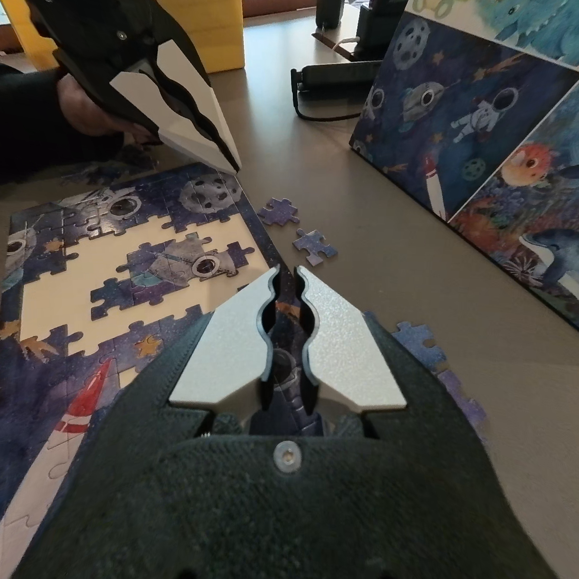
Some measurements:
Given the spot at pixel (480, 96) and the spot at pixel (326, 122), return the one closer to the camera.

The spot at pixel (480, 96) is in front.

Tell me if the spot at pixel (515, 45) is nearer to the camera than 7 cm.

no

what depth is the spot at pixel (215, 400) at

6.4 cm, roughly.

Camera-to-spot at pixel (558, 27) range?

Roughly 14.7 cm from the viewpoint.

What's the depth to the spot at pixel (376, 548)?

Maybe 3.9 cm.

